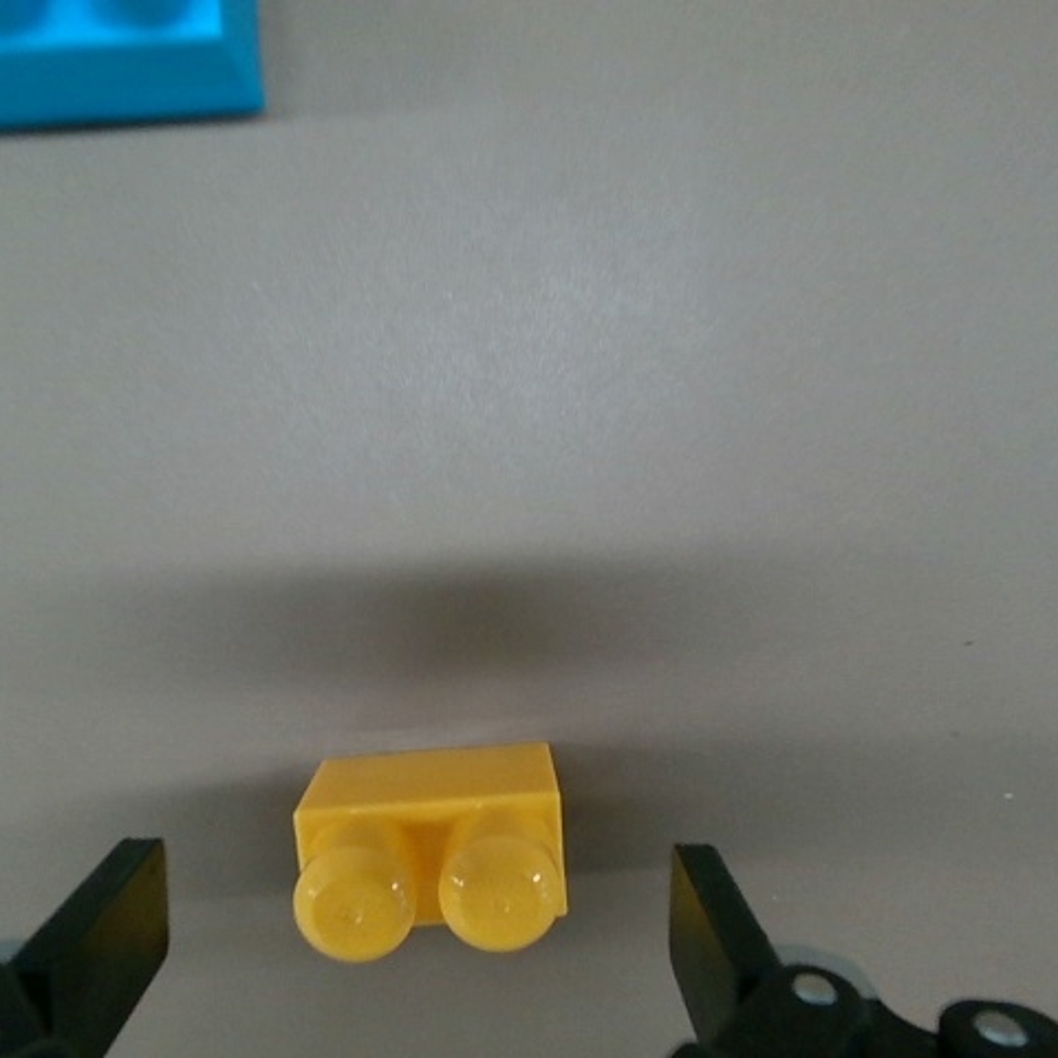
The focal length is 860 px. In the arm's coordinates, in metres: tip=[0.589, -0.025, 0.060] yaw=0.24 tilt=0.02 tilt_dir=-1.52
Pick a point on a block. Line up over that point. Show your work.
Block: pixel (433, 836)
Where the gripper would land: (434, 774)
Gap right in the image ≈ -0.001 m
Gap up in the image ≈ -0.011 m
Image right, in the arm's axes = (cos(yaw), sin(yaw)) = (cos(0.24), sin(0.24)) = (0.971, 0.238)
Image up, in the arm's axes = (-sin(yaw), cos(yaw)) = (-0.238, 0.971)
Move = gap right · image right + gap up · image up = -0.001 · (0.971, 0.238) + (-0.011) · (-0.238, 0.971) = (0.002, -0.011) m
Target = tip + move = (0.589, -0.025) + (0.002, -0.011) = (0.591, -0.036) m
Length of the move = √(0.002² + (-0.011)²) = 0.011 m
Already lined up (within 0.02 m)? 0.011 < 0.02, so yes
